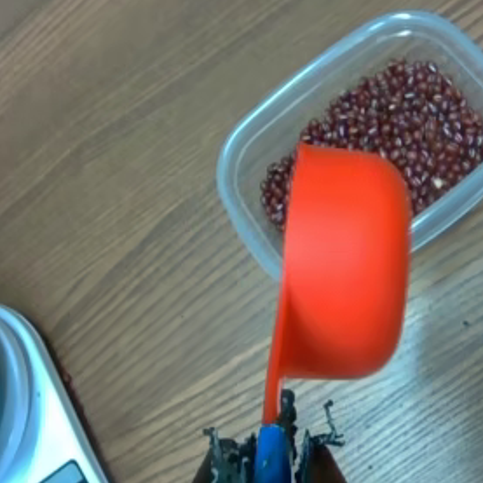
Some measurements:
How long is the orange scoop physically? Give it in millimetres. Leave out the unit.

52

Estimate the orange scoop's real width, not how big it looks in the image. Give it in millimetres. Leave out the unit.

27

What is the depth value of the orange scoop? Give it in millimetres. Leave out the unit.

118

